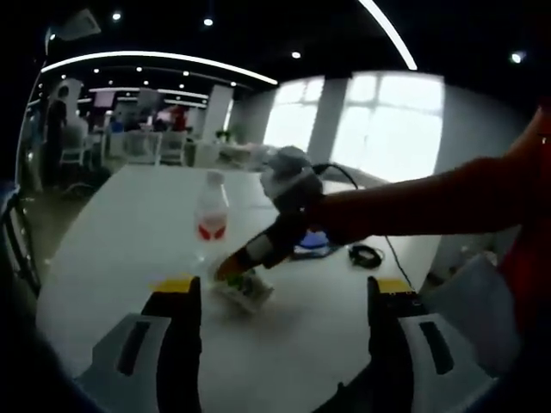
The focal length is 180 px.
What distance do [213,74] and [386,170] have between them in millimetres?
4979

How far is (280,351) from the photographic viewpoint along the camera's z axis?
0.590ft

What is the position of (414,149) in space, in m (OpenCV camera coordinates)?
(1.764, -0.710, 1.917)

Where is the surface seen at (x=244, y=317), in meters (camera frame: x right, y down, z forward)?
(-0.056, 0.168, 0.225)

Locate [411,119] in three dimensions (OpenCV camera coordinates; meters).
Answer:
(1.786, -1.159, 1.896)

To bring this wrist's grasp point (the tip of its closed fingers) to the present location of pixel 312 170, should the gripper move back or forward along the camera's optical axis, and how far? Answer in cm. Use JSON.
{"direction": "forward", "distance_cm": 10.1}

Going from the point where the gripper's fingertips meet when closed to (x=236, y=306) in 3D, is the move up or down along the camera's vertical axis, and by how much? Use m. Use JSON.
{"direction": "down", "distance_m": 0.109}

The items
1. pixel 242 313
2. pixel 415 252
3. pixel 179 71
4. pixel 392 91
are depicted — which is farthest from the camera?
pixel 179 71

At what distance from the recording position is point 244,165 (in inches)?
110.24

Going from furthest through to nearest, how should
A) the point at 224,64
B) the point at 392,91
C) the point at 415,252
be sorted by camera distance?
the point at 224,64
the point at 392,91
the point at 415,252

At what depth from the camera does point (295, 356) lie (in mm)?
175

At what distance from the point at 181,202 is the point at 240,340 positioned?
481mm

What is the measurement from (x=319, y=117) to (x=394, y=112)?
149.8 cm

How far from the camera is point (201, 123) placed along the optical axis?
17.000 feet

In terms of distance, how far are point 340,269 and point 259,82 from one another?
579.6cm

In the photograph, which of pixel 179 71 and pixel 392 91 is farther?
pixel 179 71

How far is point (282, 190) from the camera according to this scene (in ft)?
0.711

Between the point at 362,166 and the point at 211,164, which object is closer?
the point at 362,166

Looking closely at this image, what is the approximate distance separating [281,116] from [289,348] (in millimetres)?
4548

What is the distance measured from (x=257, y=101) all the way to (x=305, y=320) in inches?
225.60

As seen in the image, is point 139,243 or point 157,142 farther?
point 157,142

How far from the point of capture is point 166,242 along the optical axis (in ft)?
1.084

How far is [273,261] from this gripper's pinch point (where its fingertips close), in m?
0.089

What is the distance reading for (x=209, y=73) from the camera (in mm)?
3896

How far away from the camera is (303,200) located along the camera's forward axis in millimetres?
221

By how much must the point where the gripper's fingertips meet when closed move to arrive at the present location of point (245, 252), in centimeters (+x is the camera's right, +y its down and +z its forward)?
(-4.1, 0.8, 8.0)

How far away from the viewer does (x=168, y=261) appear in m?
0.282
